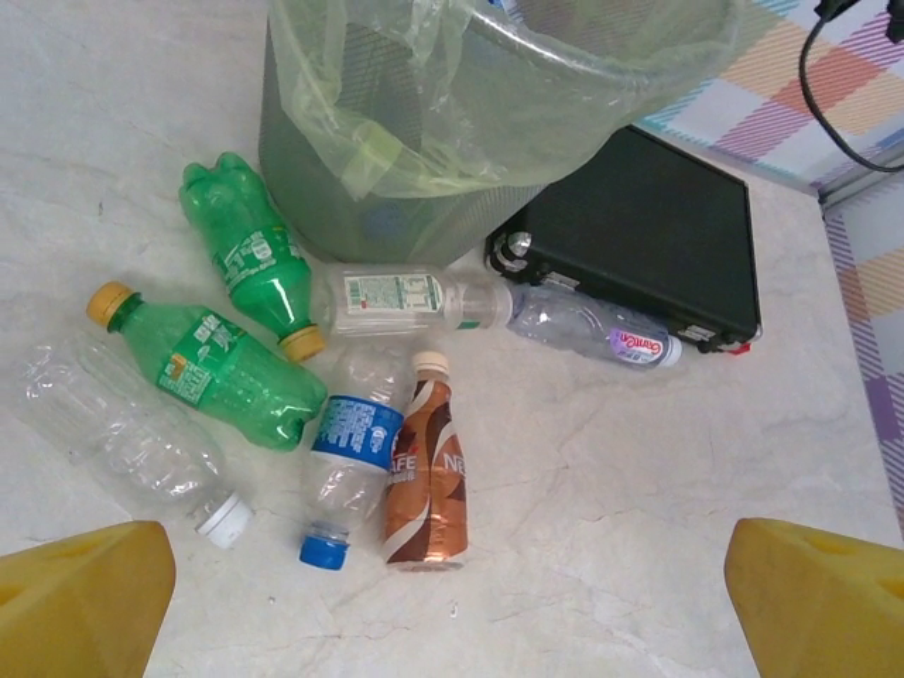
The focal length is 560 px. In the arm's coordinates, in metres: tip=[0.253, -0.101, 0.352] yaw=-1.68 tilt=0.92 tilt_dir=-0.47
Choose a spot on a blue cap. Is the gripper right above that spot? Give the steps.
Blue cap: pixel (325, 554)
Where the gripper would land: (238, 563)
Gap right in the image ~ 0.051 m
Gap up in the image ~ 0.006 m
Image right, in the arm's axes = (cos(yaw), sin(yaw)) = (cos(-1.68), sin(-1.68)) = (-0.109, -0.994)
Image up, in the arm's axes = (-sin(yaw), cos(yaw)) = (0.994, -0.109)
Move = gap right * image right + gap up * image up = 0.051 * (-0.109, -0.994) + 0.006 * (0.994, -0.109) = (0.000, -0.051) m
New position = tip + move = (0.253, -0.101) + (0.000, -0.051) = (0.253, -0.152) m
Distance to move = sqrt(0.000**2 + (-0.051)**2) = 0.051 m
Lined up (within 0.02 m)? 0.051 >= 0.02, so no
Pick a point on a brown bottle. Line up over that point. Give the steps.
Brown bottle: pixel (425, 495)
Where the gripper would land: (238, 563)
Gap right in the image ~ 0.111 m
Gap up in the image ~ 0.044 m
Image right, in the arm's axes = (cos(yaw), sin(yaw)) = (cos(-1.68), sin(-1.68)) = (-0.109, -0.994)
Image up, in the arm's axes = (-sin(yaw), cos(yaw)) = (0.994, -0.109)
Move = gap right * image right + gap up * image up = 0.111 * (-0.109, -0.994) + 0.044 * (0.994, -0.109) = (0.032, -0.115) m
New position = tip + move = (0.253, -0.101) + (0.032, -0.115) = (0.285, -0.216) m
Distance to move = sqrt(0.032**2 + (-0.115)**2) = 0.119 m
Lined up before moving (within 0.02 m)? 0.119 >= 0.02, so no
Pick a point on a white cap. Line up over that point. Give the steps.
White cap: pixel (223, 526)
Where the gripper would land: (238, 563)
Gap right in the image ~ -0.015 m
Gap up in the image ~ 0.021 m
Image right, in the arm's axes = (cos(yaw), sin(yaw)) = (cos(-1.68), sin(-1.68)) = (-0.109, -0.994)
Image up, in the arm's axes = (-sin(yaw), cos(yaw)) = (0.994, -0.109)
Move = gap right * image right + gap up * image up = -0.015 * (-0.109, -0.994) + 0.021 * (0.994, -0.109) = (0.023, 0.013) m
New position = tip + move = (0.253, -0.101) + (0.023, 0.013) = (0.276, -0.088) m
Distance to move = sqrt(0.023**2 + 0.013**2) = 0.026 m
Lined up before moving (within 0.02 m)? 0.026 >= 0.02, so no
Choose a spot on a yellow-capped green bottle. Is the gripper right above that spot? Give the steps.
Yellow-capped green bottle: pixel (189, 352)
Where the gripper would land: (238, 563)
Gap right in the image ~ -0.052 m
Gap up in the image ~ 0.123 m
Image right, in the arm's axes = (cos(yaw), sin(yaw)) = (cos(-1.68), sin(-1.68)) = (-0.109, -0.994)
Image up, in the arm's axes = (-sin(yaw), cos(yaw)) = (0.994, -0.109)
Move = gap right * image right + gap up * image up = -0.052 * (-0.109, -0.994) + 0.123 * (0.994, -0.109) = (0.128, 0.038) m
New position = tip + move = (0.253, -0.101) + (0.128, 0.038) = (0.381, -0.063) m
Distance to move = sqrt(0.128**2 + 0.038**2) = 0.134 m
Lined up (within 0.02 m)? 0.134 >= 0.02, so no
